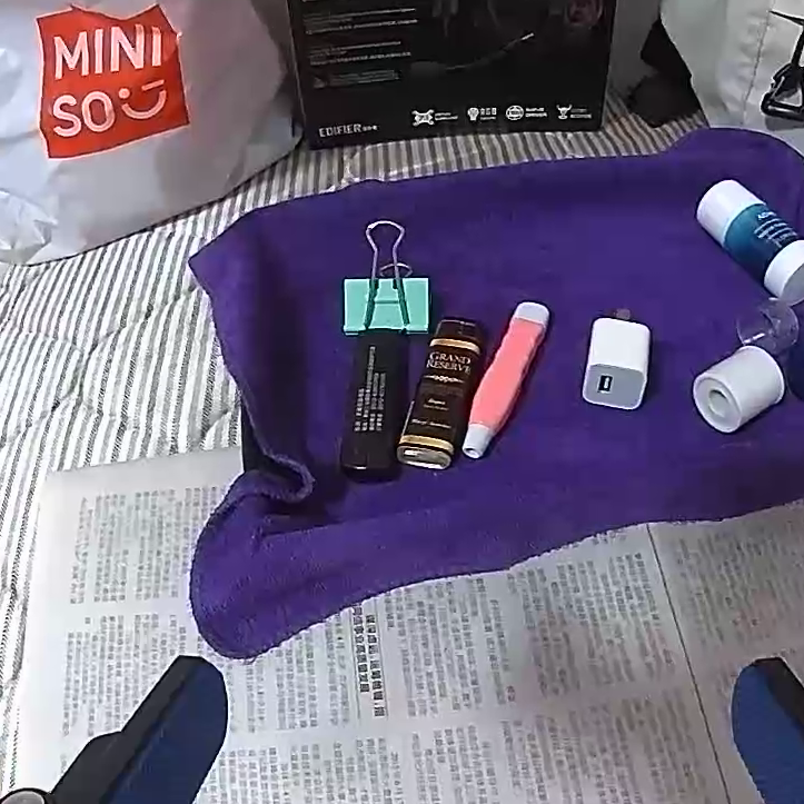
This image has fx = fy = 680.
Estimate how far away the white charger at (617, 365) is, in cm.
30.6
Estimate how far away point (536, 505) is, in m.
0.240
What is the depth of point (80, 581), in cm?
25.5
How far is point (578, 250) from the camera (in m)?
0.360
